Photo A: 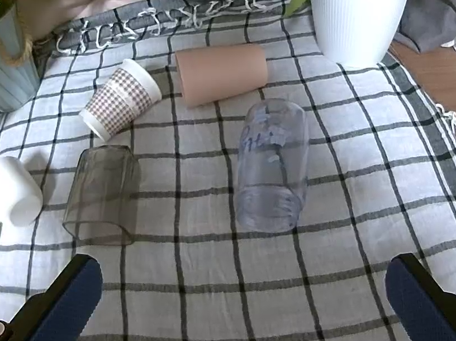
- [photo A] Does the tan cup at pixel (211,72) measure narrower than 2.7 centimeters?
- no
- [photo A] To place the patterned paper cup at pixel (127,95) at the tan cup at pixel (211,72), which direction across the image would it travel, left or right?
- right
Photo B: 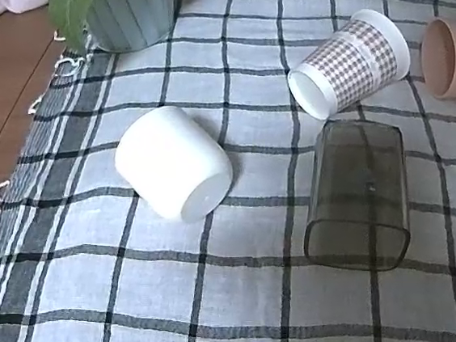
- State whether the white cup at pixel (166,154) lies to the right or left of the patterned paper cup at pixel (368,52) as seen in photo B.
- left
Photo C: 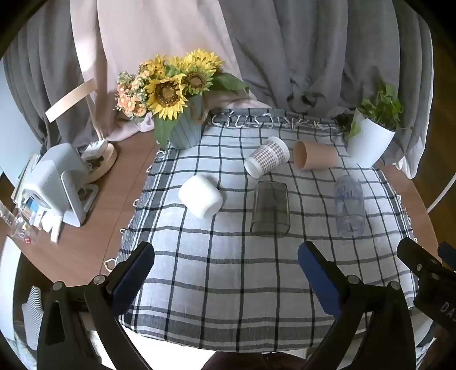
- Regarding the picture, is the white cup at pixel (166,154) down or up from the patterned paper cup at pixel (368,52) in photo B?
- down
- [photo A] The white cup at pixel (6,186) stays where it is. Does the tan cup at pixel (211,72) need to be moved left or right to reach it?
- left
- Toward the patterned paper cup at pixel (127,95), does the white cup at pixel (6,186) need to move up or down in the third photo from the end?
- up
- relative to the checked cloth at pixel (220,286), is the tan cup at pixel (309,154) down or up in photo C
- up
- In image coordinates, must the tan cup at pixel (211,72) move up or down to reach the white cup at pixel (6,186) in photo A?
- down
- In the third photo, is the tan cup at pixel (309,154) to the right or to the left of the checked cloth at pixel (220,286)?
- right
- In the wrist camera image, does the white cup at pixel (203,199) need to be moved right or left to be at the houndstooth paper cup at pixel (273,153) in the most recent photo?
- right
